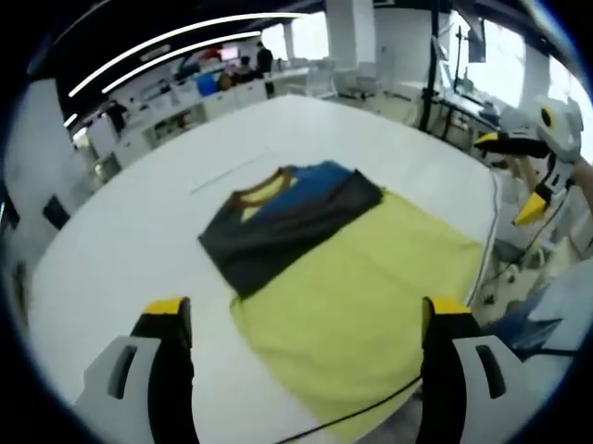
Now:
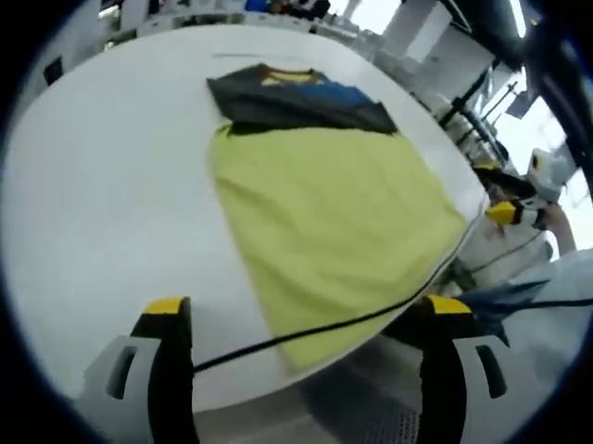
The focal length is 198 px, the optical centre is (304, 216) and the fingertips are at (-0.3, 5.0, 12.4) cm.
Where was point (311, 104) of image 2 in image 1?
[293, 227]
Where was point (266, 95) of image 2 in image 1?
[251, 241]
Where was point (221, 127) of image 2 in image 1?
[232, 298]
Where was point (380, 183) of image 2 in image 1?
[380, 278]
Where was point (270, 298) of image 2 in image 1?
[315, 408]
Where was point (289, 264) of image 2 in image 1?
[322, 386]
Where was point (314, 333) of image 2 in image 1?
[352, 417]
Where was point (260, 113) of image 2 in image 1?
[254, 268]
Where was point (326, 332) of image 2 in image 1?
[361, 414]
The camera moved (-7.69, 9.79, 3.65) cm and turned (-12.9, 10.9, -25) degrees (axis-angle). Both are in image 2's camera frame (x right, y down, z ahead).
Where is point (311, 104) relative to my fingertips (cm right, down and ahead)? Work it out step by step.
In image 1: (293, 227)
Lens distortion: too large to triangulate
Depth ≈ 27.0 cm
Right of the camera ≈ 1.1 cm
Down from the camera ≈ -17.3 cm
From the fingertips = (right, down, depth) − fingertips = (1.1, -17.3, 27.0) − (-0.3, 5.0, 12.4) = (1.4, -22.3, 14.6) cm
Would closing now pinch that exact spot? no
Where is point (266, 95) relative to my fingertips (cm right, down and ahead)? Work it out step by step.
In image 1: (251, 241)
Lens distortion: too large to triangulate
Depth ≈ 23.9 cm
Right of the camera ≈ -5.5 cm
Down from the camera ≈ -17.3 cm
From the fingertips = (right, down, depth) − fingertips = (-5.5, -17.3, 23.9) − (-0.3, 5.0, 12.4) = (-5.2, -22.3, 11.5) cm
Would closing now pinch that exact spot? no
